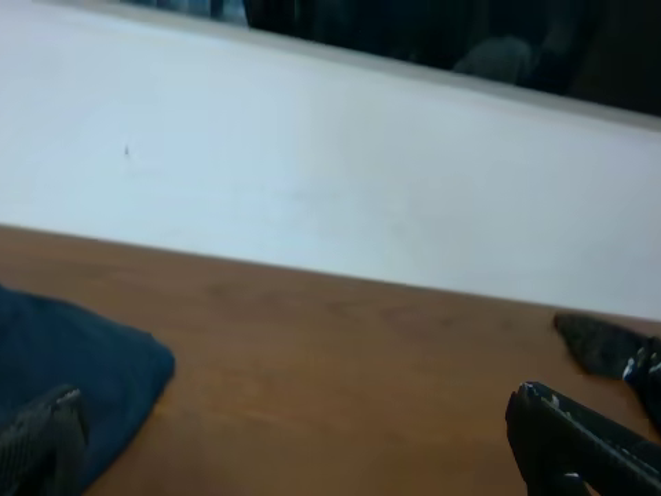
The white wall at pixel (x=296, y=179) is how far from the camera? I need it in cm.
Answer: approximately 73.9 centimeters
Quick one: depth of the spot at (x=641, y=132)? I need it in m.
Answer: approximately 0.757 meters
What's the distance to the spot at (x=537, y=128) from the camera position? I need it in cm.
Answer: approximately 73.6 centimeters
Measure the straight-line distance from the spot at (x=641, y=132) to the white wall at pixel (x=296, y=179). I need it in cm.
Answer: approximately 56.5 centimeters
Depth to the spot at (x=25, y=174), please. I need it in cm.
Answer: approximately 68.6 centimeters
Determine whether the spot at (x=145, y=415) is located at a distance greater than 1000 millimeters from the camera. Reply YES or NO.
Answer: NO
